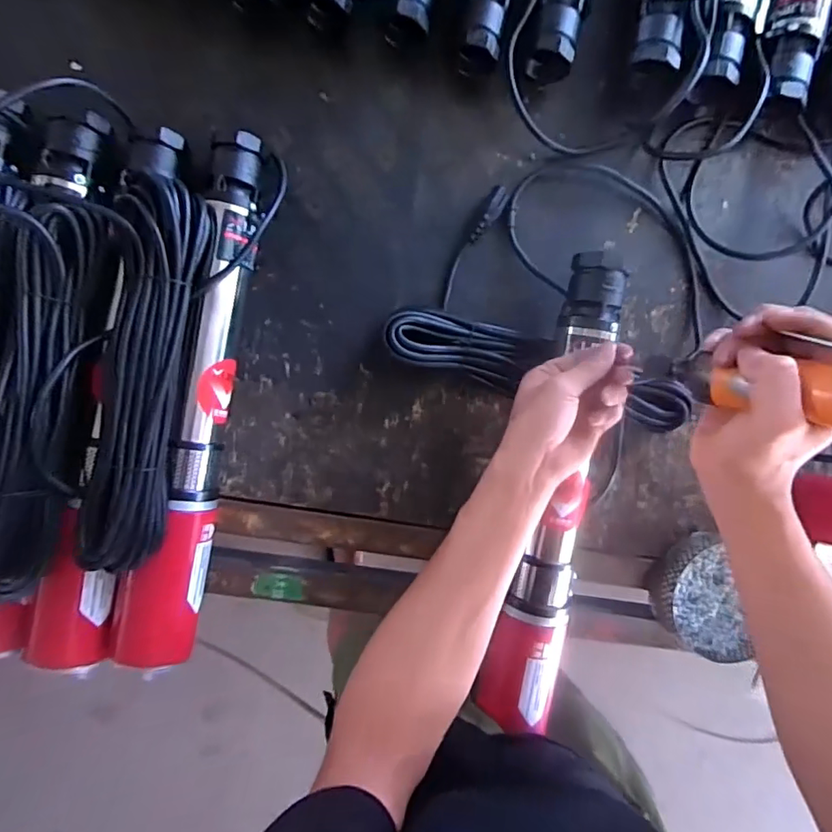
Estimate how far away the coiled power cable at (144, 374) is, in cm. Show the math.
Edge pixels: (169, 178), (122, 571)
Real size ≈ 34.8 cm
Size in the image = √((169 − 122)² + (571 − 178)²) = 396 px
Focal length ≈ 530 px
Depth = focal length × real size / size in the image = 530 × 34.8 / 396 = 46.6 cm
